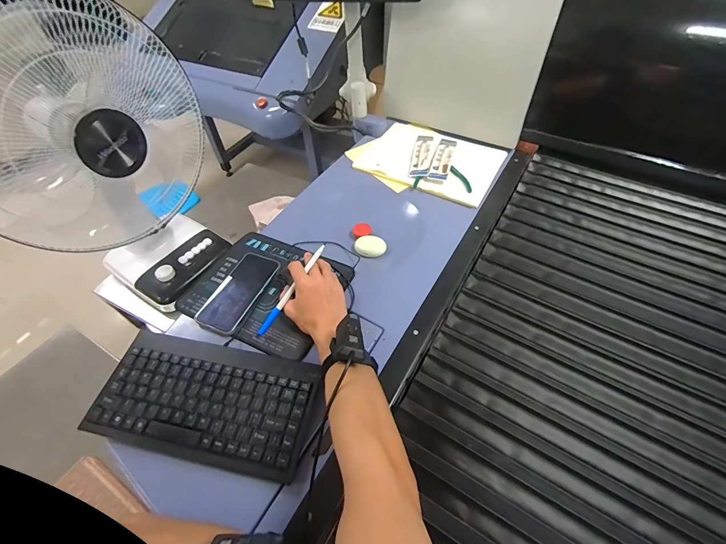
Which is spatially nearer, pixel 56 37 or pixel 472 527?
pixel 472 527

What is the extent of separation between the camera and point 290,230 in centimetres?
69.9

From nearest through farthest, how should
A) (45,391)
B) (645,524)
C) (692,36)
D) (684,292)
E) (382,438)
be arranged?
(382,438) → (645,524) → (684,292) → (45,391) → (692,36)

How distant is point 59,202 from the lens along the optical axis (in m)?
0.655

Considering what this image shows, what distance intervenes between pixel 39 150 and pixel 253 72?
3.649ft

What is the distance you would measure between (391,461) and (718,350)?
54.5 centimetres

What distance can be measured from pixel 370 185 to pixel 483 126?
35.3 centimetres

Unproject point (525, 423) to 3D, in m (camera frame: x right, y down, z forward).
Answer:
(0.218, 0.202, 0.450)

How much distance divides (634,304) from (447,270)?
11.83 inches

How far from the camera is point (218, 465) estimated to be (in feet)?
1.382

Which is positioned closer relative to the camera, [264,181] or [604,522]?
[604,522]

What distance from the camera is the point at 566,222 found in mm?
685

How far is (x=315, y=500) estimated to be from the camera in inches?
14.96

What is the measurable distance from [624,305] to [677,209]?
14.41 inches

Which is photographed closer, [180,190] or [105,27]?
[105,27]

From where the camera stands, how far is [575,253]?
631mm

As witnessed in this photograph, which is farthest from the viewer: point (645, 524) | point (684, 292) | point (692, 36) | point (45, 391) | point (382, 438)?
point (692, 36)

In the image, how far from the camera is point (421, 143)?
2.774 ft

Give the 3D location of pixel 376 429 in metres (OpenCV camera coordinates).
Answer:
(0.013, 0.146, 0.313)

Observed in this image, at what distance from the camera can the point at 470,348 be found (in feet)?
1.727

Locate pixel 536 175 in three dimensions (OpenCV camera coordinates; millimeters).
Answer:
(405, -224, 785)

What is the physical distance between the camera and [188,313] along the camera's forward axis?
56.7 centimetres

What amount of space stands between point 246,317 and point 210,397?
5.42 inches
